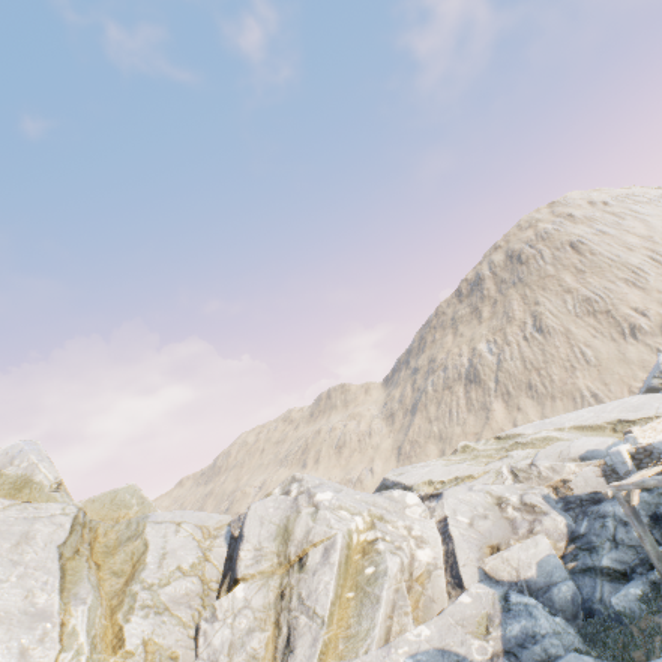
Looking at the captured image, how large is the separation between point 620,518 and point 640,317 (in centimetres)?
5804

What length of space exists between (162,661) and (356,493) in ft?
25.7

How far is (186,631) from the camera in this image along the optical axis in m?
14.4

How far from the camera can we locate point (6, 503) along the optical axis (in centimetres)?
1593

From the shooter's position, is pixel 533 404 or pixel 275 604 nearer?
pixel 275 604

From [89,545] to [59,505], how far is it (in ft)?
5.48

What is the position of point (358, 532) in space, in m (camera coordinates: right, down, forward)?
(0.98, 6.80, 15.77)

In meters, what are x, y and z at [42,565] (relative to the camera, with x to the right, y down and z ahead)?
(-8.01, 6.69, 14.28)

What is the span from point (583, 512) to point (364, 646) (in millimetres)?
9785

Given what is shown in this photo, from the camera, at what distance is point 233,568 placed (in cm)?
1602

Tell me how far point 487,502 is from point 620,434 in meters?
14.8

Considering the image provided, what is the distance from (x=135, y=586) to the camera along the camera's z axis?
1506 cm

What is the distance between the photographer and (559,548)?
15.6 metres

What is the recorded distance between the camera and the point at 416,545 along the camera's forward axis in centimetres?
1543

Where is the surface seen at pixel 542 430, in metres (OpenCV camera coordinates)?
(14.01, 6.60, 29.88)

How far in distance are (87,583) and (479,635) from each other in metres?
11.3

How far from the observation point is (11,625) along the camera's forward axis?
40.1 ft

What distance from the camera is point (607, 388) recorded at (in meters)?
56.8

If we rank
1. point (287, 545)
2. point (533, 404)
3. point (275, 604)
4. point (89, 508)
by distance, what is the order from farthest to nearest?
point (533, 404)
point (89, 508)
point (287, 545)
point (275, 604)

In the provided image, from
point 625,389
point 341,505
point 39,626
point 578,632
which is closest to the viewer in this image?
point 578,632

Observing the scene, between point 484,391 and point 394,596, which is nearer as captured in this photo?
point 394,596

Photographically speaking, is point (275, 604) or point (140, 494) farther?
point (140, 494)

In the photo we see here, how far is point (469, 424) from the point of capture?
236 ft
